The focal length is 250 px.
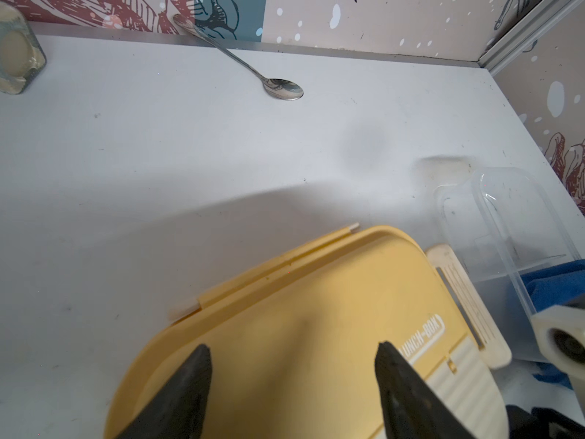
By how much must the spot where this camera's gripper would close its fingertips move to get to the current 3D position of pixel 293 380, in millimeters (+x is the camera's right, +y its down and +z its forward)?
(1, 19, 16)

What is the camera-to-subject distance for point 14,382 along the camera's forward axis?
139 millimetres

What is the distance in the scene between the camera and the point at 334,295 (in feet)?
0.435

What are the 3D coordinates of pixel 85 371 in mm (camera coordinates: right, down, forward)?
(-126, 86, 150)

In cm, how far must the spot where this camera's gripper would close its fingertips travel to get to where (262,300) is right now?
2.9

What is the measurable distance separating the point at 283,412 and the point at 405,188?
0.276 metres

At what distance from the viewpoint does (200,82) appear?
253 mm

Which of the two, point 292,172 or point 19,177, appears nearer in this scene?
point 19,177

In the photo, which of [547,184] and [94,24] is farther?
[547,184]

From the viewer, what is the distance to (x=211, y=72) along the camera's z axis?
26.3cm

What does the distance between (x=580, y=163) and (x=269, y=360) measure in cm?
74.2

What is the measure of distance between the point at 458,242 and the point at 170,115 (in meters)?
0.354

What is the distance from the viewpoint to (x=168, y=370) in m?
0.096

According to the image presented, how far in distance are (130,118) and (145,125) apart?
0.013 m

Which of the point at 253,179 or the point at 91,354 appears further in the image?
the point at 253,179

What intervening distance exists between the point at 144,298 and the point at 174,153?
0.379 feet

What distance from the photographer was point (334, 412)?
11.6 centimetres

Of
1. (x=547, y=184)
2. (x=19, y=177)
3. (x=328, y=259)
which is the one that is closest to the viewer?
(x=328, y=259)

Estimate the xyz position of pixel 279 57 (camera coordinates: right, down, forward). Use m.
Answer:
(-0.017, -0.194, 0.311)

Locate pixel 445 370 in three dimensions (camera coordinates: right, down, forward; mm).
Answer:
(92, 84, 149)

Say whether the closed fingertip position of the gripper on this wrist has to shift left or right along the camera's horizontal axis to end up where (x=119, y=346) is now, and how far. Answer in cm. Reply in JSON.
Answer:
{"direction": "left", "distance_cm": 11.2}

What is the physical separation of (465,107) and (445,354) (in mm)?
454

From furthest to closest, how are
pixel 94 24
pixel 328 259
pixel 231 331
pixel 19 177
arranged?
pixel 94 24
pixel 19 177
pixel 328 259
pixel 231 331

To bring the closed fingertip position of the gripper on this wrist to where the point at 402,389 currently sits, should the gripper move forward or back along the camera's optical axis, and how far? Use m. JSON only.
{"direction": "back", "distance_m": 0.021}

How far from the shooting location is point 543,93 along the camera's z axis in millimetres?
529

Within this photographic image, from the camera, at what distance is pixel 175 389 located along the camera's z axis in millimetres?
72

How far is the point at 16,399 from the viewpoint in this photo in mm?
137
